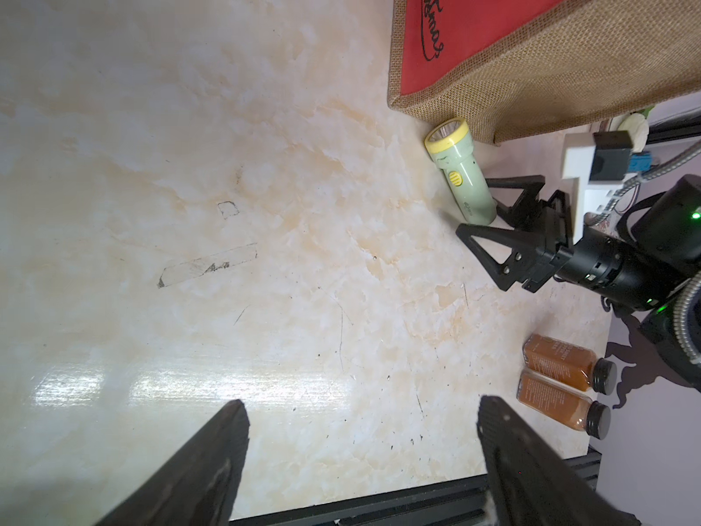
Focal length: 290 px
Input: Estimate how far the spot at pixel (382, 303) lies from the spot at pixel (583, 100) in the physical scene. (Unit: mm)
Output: 269 millimeters
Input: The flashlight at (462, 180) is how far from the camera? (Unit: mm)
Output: 314 millimeters
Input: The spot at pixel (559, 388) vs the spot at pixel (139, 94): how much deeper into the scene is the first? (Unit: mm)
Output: 231 millimeters
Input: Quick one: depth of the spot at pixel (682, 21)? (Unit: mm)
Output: 169 millimeters
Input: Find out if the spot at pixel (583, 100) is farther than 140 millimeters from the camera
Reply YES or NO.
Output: YES
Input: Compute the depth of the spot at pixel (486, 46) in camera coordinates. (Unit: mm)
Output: 206 millimeters
